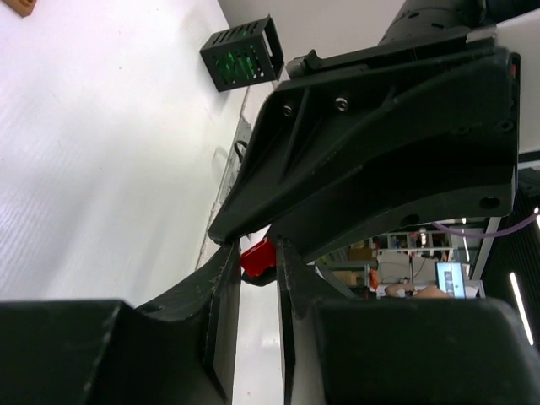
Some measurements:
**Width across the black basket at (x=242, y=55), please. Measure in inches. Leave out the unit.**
5.2

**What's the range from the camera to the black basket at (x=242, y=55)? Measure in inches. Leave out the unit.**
20.3

